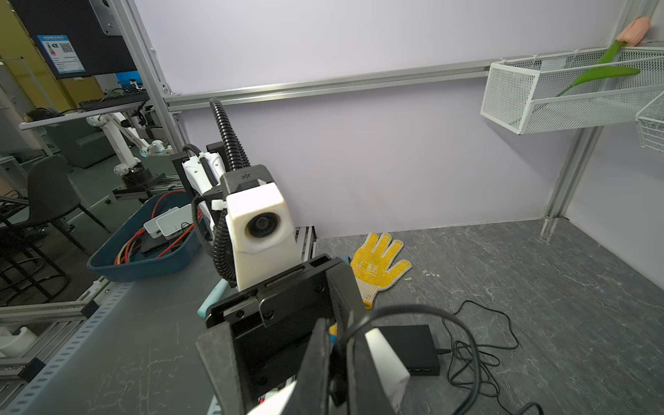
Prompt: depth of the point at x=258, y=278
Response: around 17.8cm

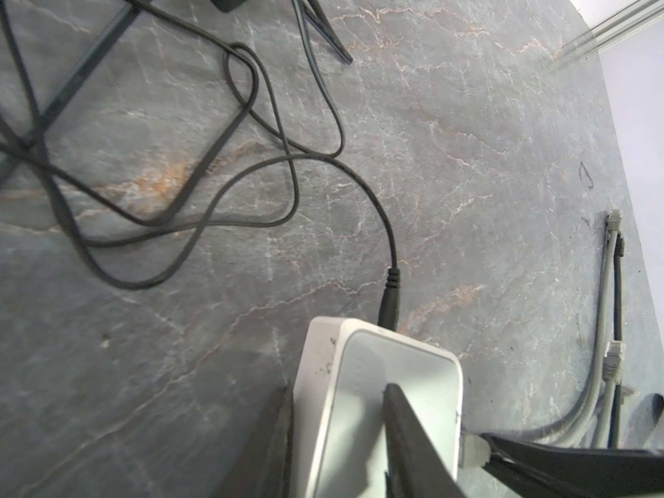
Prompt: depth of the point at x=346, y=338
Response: around 9.1cm

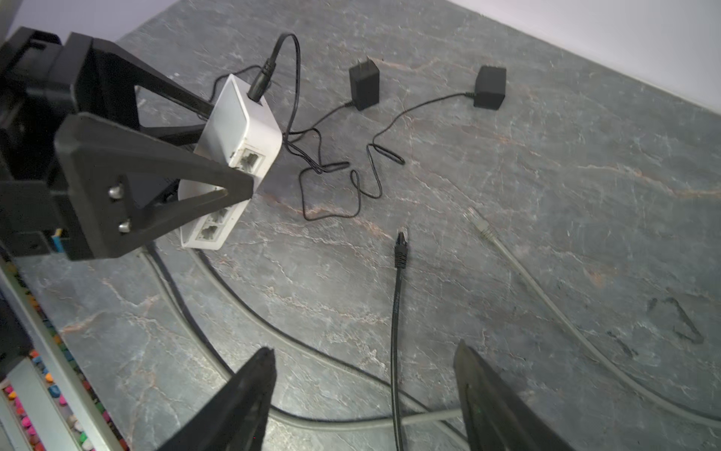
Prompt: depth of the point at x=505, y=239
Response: around 28.7cm

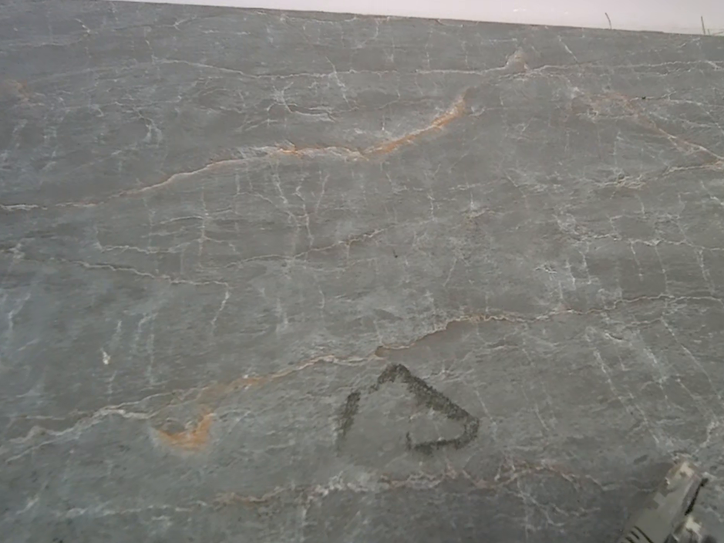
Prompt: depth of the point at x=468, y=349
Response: around 19.8cm

